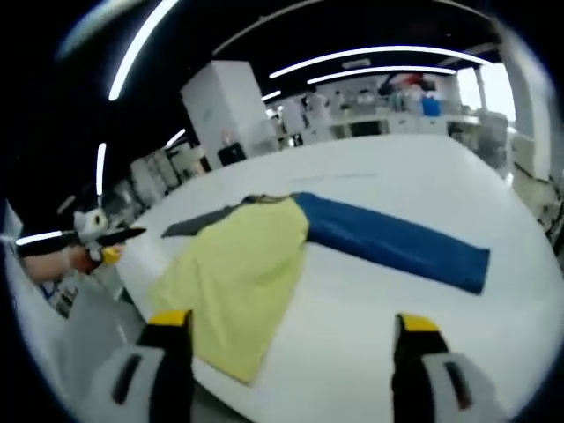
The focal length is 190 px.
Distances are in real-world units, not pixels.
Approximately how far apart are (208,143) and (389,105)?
5.024 meters

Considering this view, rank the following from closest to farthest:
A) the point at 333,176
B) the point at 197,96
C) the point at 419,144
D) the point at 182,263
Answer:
the point at 182,263
the point at 333,176
the point at 419,144
the point at 197,96

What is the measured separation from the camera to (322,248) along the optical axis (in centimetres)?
29.5

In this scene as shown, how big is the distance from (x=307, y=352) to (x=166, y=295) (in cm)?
31.3

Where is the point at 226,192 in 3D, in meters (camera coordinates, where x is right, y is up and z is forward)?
(-0.274, 0.153, 0.752)

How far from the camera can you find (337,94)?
196.44 inches

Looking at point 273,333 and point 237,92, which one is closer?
point 273,333

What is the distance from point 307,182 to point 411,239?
1.227 feet

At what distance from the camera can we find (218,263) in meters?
0.345

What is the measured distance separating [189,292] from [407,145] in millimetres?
909

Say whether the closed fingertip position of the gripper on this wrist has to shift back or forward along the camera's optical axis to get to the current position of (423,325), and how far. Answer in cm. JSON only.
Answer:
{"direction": "back", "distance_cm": 5.6}

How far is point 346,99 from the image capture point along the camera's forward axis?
4979mm

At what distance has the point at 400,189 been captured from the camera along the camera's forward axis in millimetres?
365

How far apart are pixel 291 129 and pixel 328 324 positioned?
2634 mm

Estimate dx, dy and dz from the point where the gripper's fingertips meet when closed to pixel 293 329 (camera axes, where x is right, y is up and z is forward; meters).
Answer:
(-0.007, -0.064, 0.067)

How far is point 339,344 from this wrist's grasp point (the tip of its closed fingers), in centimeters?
8.6

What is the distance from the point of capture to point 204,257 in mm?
376

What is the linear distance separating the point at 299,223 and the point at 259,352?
241 mm

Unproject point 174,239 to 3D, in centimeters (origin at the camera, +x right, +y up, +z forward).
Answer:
(-39.7, -3.8, 53.9)

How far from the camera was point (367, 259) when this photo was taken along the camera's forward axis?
0.248 meters

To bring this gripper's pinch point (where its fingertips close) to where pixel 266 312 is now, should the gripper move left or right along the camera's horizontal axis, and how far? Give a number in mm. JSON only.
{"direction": "left", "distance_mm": 43}

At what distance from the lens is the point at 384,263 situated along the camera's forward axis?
0.229 metres

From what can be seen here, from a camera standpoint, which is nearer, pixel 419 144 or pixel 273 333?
pixel 273 333

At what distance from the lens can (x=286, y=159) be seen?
936mm

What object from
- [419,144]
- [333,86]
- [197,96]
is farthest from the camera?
[333,86]

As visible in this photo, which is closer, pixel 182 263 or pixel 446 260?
pixel 446 260

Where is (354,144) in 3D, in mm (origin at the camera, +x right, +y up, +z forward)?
(328, 431, 837)
